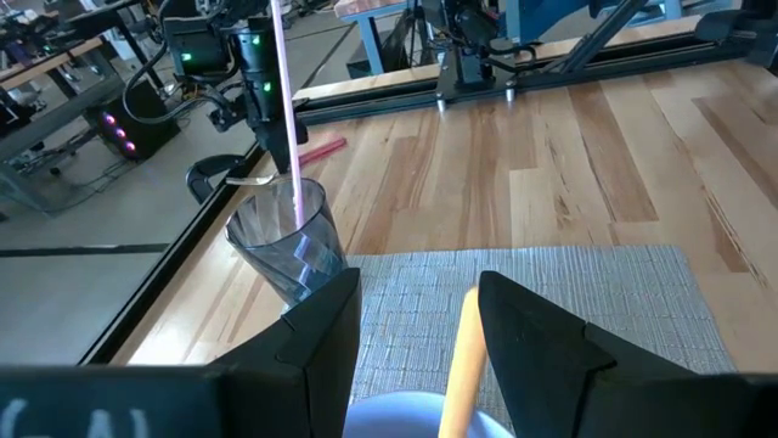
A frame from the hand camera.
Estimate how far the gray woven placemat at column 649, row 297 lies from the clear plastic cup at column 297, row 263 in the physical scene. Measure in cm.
30.2 cm
